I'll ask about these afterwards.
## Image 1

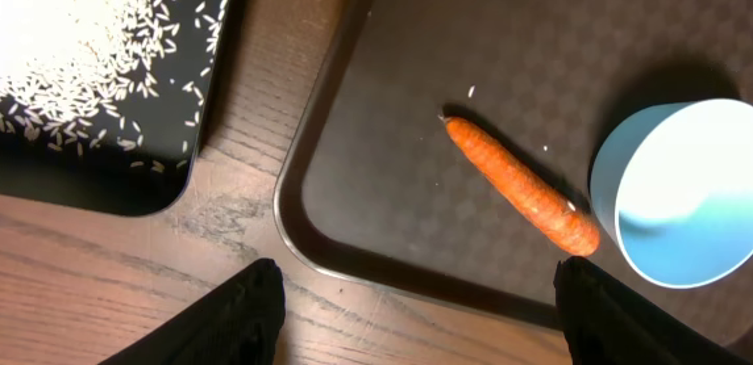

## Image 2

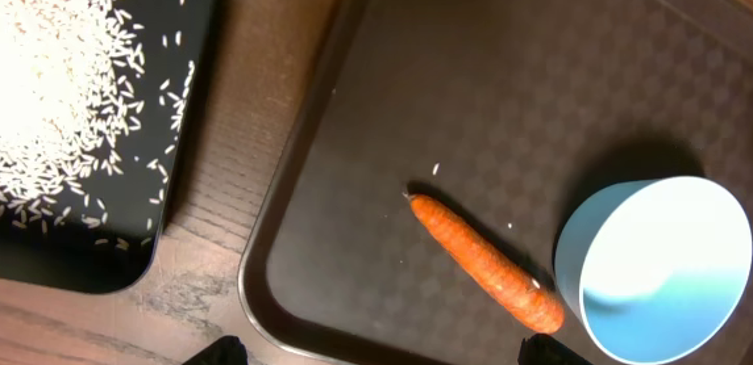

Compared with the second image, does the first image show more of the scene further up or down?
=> down
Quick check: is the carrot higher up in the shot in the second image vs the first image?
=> no
